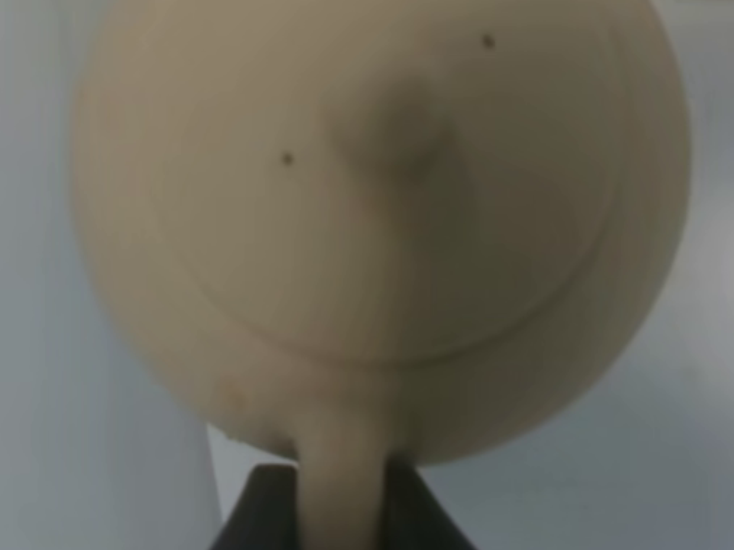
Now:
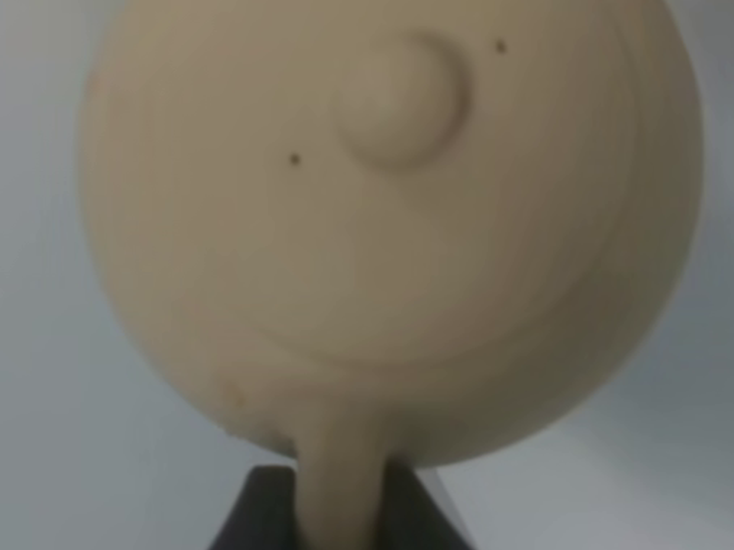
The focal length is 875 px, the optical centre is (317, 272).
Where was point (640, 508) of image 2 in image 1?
hidden
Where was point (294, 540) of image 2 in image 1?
on the gripper
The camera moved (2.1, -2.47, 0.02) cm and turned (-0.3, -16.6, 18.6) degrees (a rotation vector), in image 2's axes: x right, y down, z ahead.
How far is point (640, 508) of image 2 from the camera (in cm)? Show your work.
Match in image 1: hidden, so can't triangulate
Estimated depth: about 23.0 cm
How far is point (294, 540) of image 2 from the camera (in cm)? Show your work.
Match in image 1: it moves with the camera, so can't triangulate
Estimated depth: about 9.9 cm
